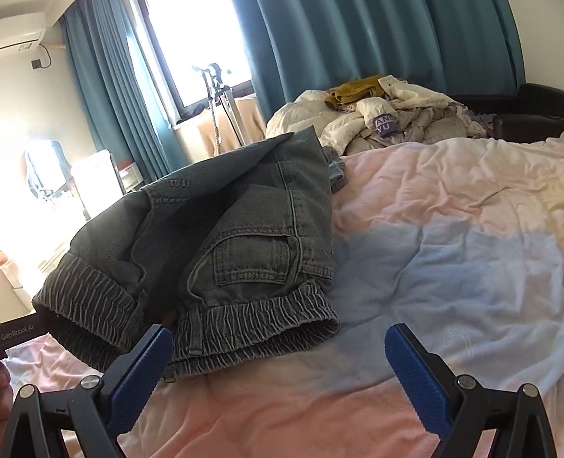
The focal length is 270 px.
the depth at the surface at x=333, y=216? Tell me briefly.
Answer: Looks like 400 millimetres.
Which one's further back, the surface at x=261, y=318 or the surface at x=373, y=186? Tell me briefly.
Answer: The surface at x=373, y=186 is further.
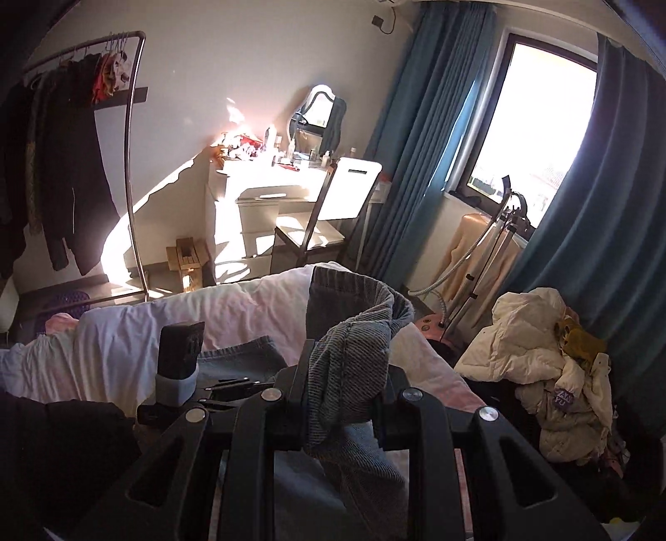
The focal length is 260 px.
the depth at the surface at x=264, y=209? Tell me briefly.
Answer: Looks like 1243 millimetres.
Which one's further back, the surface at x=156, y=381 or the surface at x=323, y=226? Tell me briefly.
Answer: The surface at x=323, y=226 is further.
